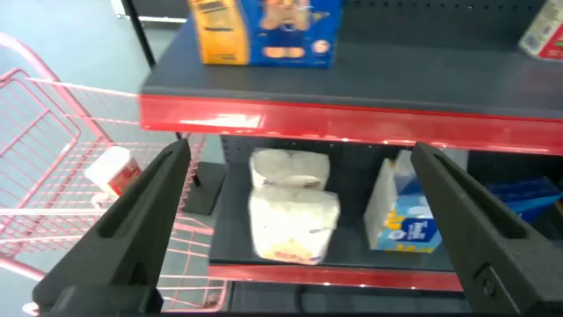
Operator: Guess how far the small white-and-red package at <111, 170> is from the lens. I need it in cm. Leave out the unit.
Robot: 59.3
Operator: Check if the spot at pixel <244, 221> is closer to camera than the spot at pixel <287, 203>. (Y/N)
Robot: N
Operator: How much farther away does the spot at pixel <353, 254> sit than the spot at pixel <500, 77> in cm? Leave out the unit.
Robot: 28.2
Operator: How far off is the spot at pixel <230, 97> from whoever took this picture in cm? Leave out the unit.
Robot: 31.1
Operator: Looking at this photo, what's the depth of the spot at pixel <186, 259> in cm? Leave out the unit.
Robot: 109.7
